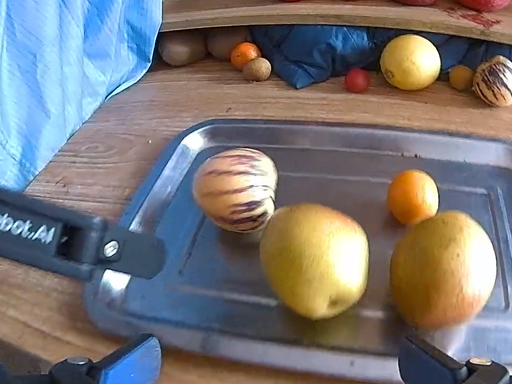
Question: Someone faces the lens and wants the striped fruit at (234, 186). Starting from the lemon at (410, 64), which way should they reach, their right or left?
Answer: Right

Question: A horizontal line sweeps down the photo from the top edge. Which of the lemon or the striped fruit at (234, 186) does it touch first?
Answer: The lemon

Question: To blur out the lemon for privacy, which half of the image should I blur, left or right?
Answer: Right

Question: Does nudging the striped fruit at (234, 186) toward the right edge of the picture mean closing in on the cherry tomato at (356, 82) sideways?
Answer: Yes

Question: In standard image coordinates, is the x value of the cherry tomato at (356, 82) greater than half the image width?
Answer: Yes

